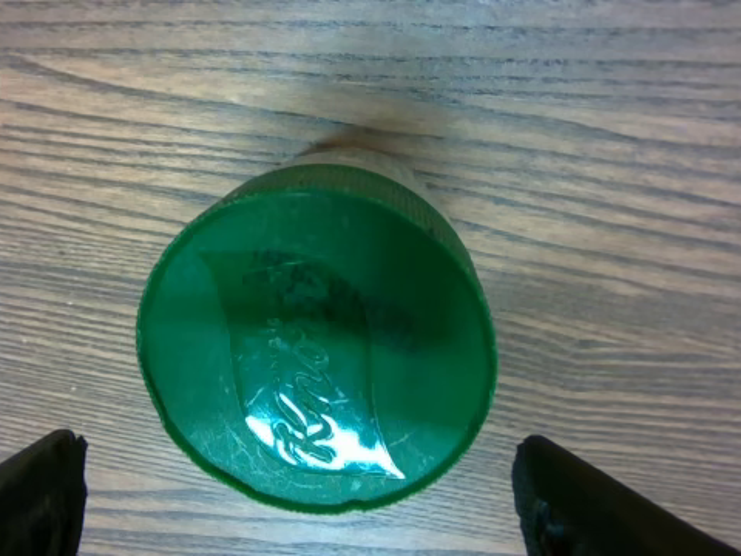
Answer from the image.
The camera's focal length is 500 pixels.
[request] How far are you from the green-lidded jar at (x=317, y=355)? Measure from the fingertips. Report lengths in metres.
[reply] Around 0.022 m
